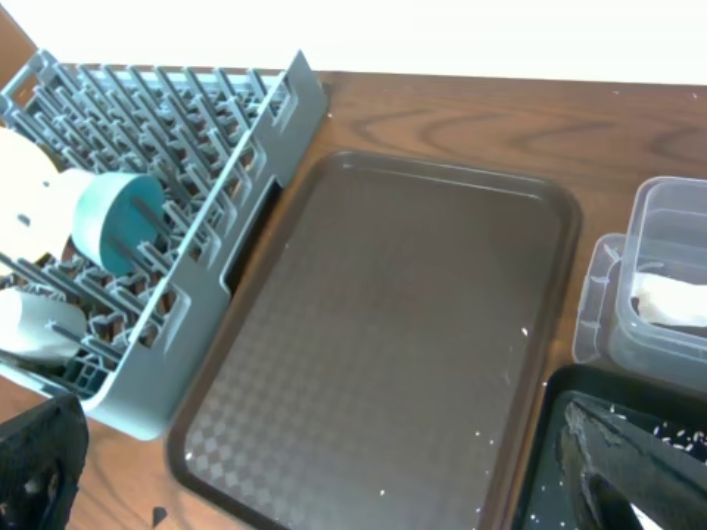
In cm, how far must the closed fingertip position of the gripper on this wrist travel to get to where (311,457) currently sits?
35.7

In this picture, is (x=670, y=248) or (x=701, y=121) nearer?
(x=670, y=248)

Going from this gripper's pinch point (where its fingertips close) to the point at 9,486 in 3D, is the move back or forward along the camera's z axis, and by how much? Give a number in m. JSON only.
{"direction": "back", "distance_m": 0.023}

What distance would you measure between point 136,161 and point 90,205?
0.690 ft

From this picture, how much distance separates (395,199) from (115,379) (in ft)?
1.111

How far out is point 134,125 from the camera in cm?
68.4

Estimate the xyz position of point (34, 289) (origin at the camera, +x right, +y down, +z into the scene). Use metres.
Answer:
(-0.410, 0.031, 0.580)

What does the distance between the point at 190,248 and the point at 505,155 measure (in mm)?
356

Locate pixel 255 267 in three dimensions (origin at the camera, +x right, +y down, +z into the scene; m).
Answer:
(-0.111, 0.002, 0.533)

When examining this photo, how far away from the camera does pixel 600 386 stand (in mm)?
399

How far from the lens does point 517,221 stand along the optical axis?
49.7 cm

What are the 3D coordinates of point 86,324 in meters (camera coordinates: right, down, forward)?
(-0.306, 0.068, 0.522)

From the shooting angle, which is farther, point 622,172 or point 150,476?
point 622,172

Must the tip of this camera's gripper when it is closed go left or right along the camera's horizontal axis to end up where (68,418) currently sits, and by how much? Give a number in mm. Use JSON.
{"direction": "left", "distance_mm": 47}

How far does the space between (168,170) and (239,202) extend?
17.7cm

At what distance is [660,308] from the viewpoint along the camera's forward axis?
409 millimetres

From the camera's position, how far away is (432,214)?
1.716ft

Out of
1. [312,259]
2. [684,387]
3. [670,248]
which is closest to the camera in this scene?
[684,387]

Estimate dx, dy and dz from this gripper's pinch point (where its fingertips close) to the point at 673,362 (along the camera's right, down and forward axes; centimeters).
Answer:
(24.2, 3.7, 27.4)

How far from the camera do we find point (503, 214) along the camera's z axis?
50.5 centimetres

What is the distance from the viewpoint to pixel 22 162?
0.557 m

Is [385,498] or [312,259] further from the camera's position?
[312,259]

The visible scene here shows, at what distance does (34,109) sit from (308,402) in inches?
26.60

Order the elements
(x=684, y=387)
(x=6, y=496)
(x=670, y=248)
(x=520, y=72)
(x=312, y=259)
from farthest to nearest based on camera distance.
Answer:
1. (x=520, y=72)
2. (x=312, y=259)
3. (x=670, y=248)
4. (x=684, y=387)
5. (x=6, y=496)

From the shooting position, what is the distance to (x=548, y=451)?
0.389m

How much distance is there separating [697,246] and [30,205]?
69.9cm

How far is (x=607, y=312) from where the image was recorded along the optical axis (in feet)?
1.413
